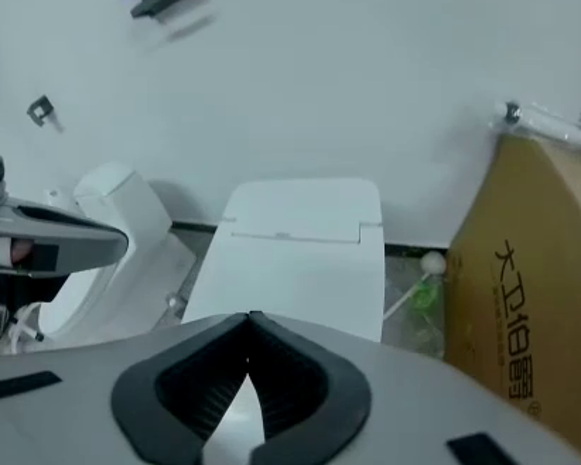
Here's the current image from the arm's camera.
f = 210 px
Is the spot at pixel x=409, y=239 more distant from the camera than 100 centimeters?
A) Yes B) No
B) No
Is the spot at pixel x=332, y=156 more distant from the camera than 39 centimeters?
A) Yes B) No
A) Yes
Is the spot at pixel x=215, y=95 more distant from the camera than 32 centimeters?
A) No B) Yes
B) Yes
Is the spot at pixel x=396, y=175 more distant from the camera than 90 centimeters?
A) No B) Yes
A) No
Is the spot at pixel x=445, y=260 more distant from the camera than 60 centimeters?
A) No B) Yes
B) Yes
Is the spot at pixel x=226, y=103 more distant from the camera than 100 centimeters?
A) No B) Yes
A) No
